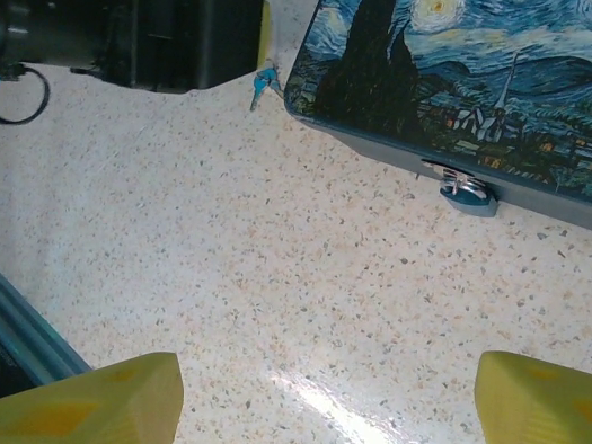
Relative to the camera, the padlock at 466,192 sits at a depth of 20.2 cm.
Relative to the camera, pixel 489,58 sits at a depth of 16.1 cm.
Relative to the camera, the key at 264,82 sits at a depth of 31.9 cm.
